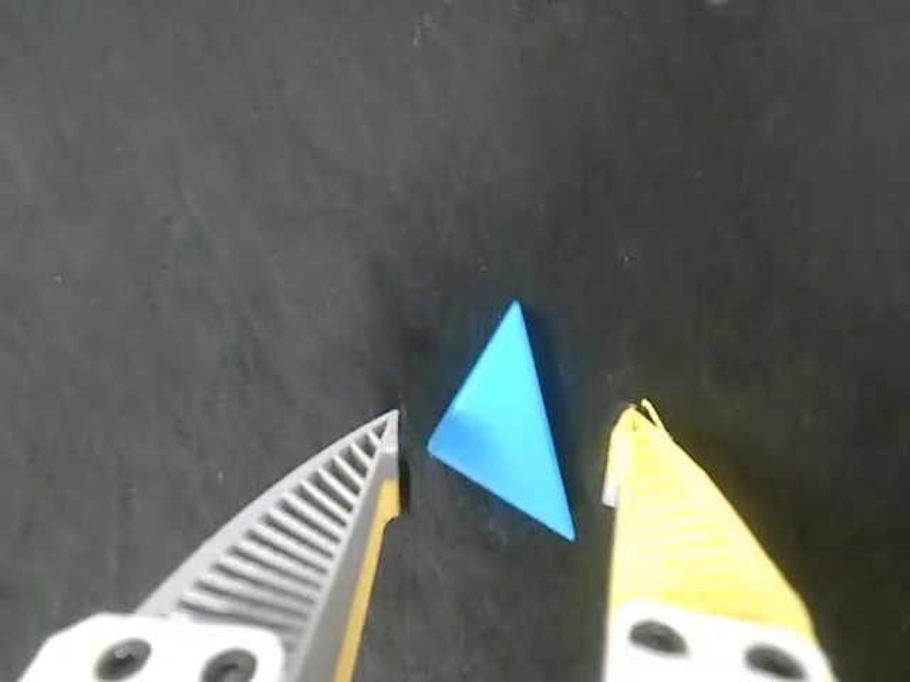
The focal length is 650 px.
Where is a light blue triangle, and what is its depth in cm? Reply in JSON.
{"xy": [504, 428], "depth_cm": 12.9}
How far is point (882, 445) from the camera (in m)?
0.13
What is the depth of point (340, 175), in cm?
13.1
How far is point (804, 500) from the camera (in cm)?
13.0
